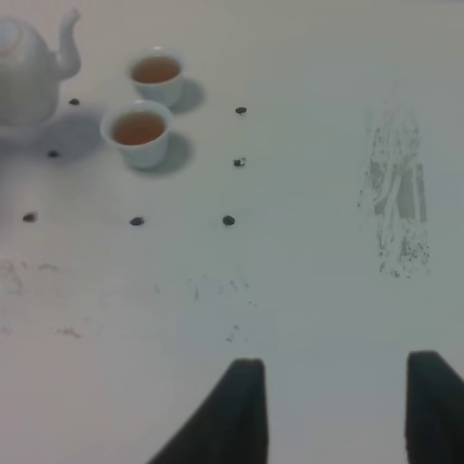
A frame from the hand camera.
Operator: In image space from the wrist cam, does the gripper go up or down toward the teapot? Reply in plain English.
Robot: Up in the wrist-cam view.
Operator: Tell me the sideways distance I'd have to cover to line up with the teacups. Reply in plain English.
Robot: Just about 13.8 cm to the left.
Operator: can u tell if the teapot is left or right of gripper
Reply in plain English.
Robot: My answer: left.
Operator: Measured only along the gripper's pointing direction, how far away from the fingertips is the teacups? Reply in plain English.
Robot: The teacups are 40.8 cm ahead.
Operator: Robot, how far forward along the gripper's axis is the teapot from your fingertips? Reply in plain English.
Robot: Around 37.0 cm forward.
